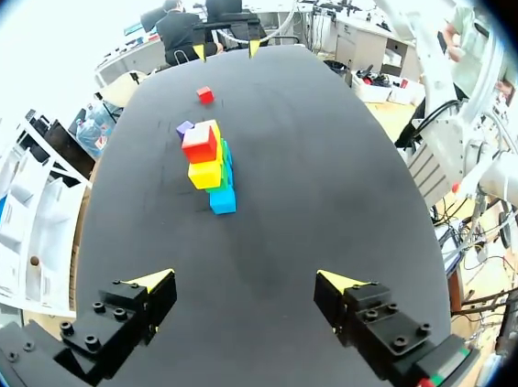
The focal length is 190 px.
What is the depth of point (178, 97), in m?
0.46
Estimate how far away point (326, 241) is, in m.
0.24
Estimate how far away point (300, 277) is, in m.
0.22
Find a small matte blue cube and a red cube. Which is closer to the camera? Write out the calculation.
Small matte blue cube: at (222, 200), depth ≈ 25.6 cm
Red cube: at (200, 143), depth ≈ 18.8 cm
Depths: 18.8 < 25.6
Closer to the camera: red cube
